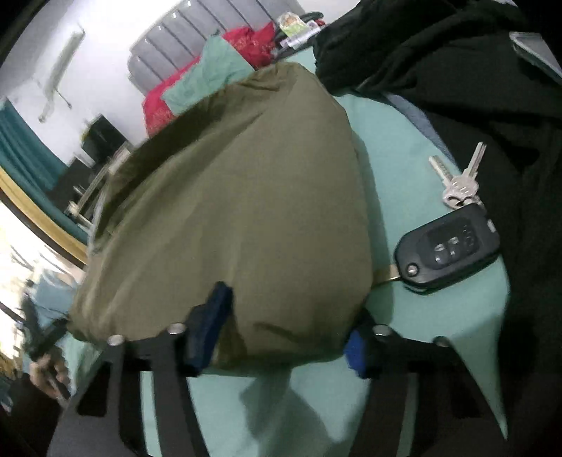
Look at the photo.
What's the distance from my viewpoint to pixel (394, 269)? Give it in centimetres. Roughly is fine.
About 11 centimetres.
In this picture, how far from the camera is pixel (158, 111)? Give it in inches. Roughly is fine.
About 45 inches.
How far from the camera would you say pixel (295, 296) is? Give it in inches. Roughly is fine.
About 4 inches.
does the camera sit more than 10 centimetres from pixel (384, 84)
Yes.
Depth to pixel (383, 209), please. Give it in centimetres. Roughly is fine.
About 14 centimetres.
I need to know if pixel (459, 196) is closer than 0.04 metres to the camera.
No.
